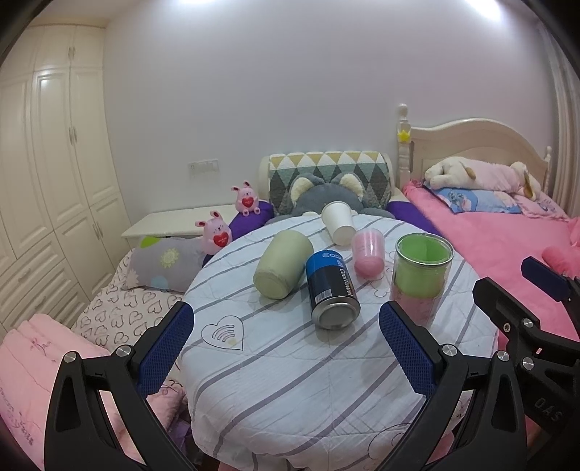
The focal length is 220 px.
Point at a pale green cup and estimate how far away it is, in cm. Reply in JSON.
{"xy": [283, 269], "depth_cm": 32.8}
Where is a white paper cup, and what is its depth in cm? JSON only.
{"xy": [338, 223], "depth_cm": 45.1}
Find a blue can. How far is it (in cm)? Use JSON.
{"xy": [331, 295], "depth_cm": 26.0}
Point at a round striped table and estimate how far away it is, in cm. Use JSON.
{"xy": [298, 369], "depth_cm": 23.0}
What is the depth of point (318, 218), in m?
0.59
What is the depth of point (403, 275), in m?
0.20
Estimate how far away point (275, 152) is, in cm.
129.8
